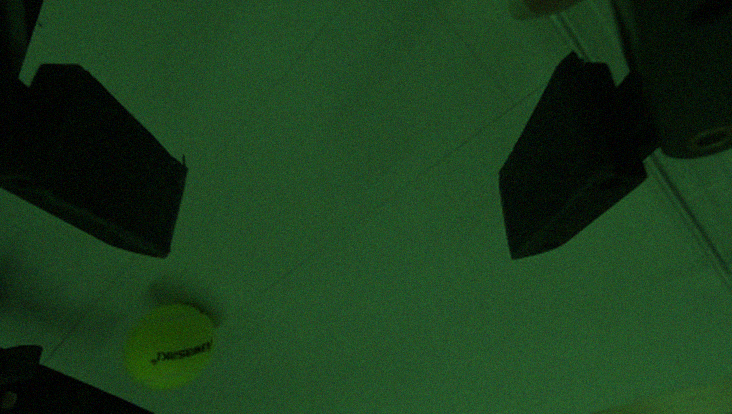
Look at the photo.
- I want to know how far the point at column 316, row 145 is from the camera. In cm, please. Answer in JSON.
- {"value_cm": 21.5}
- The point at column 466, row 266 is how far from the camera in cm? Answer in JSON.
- {"value_cm": 25.3}
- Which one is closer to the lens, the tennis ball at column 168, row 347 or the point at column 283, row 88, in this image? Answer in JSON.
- {"value": "point at column 283, row 88"}
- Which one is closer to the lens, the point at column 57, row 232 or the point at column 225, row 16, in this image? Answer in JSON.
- {"value": "point at column 225, row 16"}
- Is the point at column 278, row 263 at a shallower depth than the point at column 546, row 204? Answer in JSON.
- {"value": false}
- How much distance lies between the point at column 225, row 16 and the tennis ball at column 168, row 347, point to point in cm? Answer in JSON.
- {"value_cm": 23.6}
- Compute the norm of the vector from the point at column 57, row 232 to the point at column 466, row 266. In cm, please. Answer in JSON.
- {"value_cm": 31.5}
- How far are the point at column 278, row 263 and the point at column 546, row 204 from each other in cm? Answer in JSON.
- {"value_cm": 23.1}
